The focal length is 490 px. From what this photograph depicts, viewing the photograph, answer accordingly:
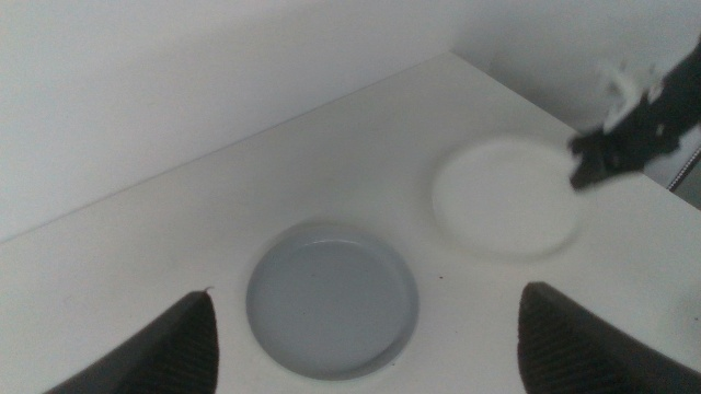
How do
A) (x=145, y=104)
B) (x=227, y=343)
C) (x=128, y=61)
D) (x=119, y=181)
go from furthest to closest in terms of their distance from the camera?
1. (x=119, y=181)
2. (x=145, y=104)
3. (x=128, y=61)
4. (x=227, y=343)

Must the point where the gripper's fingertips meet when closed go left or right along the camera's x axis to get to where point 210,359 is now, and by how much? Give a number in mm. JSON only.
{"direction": "left", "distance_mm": 37}

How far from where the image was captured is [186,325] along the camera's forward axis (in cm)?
10.0

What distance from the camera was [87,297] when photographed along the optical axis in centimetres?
54.7

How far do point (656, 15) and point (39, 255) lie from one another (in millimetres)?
928

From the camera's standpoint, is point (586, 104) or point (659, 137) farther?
point (586, 104)

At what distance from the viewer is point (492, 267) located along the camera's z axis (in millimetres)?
593

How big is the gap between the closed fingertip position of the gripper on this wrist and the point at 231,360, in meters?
0.428

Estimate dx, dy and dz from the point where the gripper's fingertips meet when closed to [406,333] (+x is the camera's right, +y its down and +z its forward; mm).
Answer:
(49, 111, 398)

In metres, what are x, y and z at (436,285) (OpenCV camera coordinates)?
(0.093, 0.099, 0.574)

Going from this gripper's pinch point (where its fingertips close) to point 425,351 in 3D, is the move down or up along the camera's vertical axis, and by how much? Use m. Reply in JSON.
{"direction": "down", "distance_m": 0.130}

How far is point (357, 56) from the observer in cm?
77.7

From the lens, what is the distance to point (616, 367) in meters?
0.079

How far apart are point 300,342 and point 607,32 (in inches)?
28.60

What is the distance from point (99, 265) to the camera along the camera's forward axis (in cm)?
57.5

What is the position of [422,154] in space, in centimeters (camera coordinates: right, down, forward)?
(9.7, -6.6, 72.7)

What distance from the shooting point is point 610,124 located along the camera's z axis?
0.503m

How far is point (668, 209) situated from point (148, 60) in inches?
26.97

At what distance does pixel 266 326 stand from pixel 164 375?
452mm

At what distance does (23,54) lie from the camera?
1.571ft

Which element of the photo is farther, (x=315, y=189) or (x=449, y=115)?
(x=449, y=115)

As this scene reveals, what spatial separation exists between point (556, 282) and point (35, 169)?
60.9 centimetres

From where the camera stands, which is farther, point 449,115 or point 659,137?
point 449,115

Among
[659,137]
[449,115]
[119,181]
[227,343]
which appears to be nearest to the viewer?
[659,137]

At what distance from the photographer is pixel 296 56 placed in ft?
2.291

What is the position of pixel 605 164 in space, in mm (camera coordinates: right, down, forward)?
(255, -36, 510)

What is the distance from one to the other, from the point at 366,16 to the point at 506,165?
0.301m
